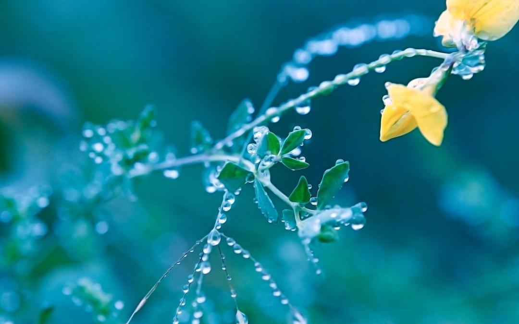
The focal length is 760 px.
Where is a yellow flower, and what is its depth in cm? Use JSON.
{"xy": [413, 112], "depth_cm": 13.6}
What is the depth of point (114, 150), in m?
0.211
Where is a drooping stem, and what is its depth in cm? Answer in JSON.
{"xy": [281, 111], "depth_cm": 16.7}
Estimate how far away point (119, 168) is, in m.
0.206
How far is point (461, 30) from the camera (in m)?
0.156
